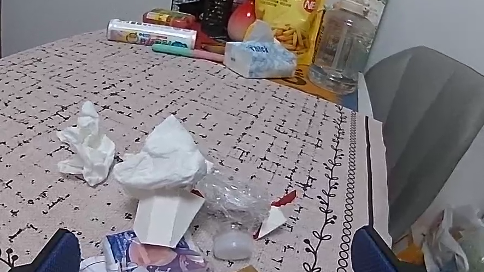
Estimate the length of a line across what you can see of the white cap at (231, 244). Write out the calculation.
Actual size ≈ 3.4 cm
Opposite edges: (213, 241), (254, 249)
Size in the image = √((254 - 213)² + (249 - 241)²) = 42 px
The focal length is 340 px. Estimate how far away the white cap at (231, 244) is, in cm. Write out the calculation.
Distance = focal length × actual size / size in the image = 340 × 3.4 / 42 = 27.5 cm
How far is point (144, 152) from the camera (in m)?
0.249
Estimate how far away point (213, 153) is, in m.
0.407
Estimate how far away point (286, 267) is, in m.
0.272
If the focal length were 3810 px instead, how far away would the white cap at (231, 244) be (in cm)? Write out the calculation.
Distance = focal length × actual size / size in the image = 3810 × 3.4 / 42 = 308.4 cm
